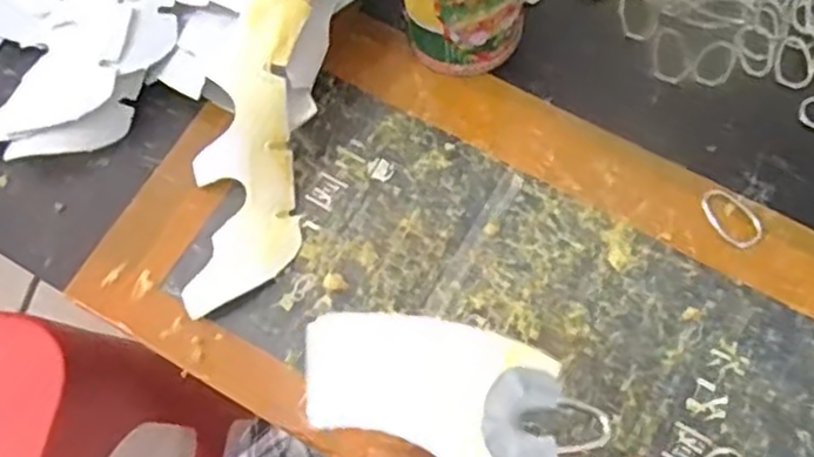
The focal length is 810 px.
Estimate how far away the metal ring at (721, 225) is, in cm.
39.5
